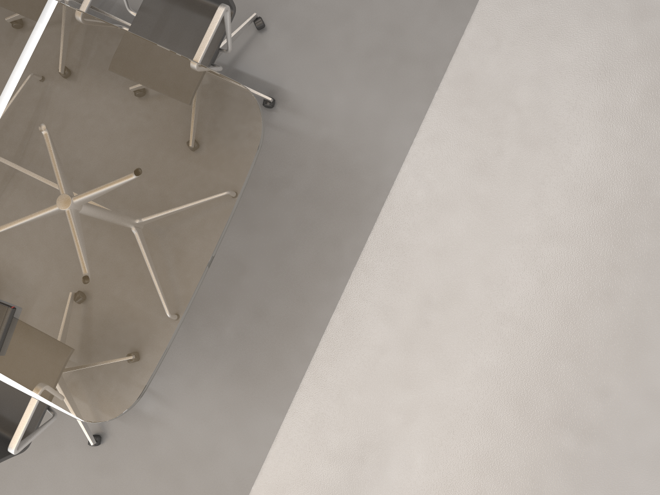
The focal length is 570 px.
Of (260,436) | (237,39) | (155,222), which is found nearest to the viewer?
(155,222)

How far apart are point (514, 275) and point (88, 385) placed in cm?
178

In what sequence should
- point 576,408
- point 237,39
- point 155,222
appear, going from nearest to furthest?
point 155,222 < point 576,408 < point 237,39

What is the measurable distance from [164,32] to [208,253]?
42.5 inches

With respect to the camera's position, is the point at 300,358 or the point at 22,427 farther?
the point at 300,358

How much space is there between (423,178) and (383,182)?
181mm

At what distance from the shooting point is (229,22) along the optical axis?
2.26 metres

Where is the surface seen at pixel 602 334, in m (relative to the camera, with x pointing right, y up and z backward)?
(1.17, -0.37, -2.45)

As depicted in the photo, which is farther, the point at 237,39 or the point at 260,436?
the point at 237,39

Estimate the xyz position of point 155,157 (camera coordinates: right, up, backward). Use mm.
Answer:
(-632, 325, -2063)

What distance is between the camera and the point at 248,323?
268 cm

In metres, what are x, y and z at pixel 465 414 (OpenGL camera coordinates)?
(0.59, -0.73, -2.50)

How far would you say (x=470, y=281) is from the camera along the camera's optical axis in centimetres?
256

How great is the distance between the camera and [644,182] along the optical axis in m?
2.49

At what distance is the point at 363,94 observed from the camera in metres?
2.72

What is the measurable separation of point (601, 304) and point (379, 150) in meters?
1.19

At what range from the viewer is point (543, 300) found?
98.5 inches

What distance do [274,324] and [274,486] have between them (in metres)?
0.73

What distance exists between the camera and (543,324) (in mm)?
2490

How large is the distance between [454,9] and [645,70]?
0.90 m

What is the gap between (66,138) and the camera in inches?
83.7

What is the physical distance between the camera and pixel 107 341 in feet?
6.60
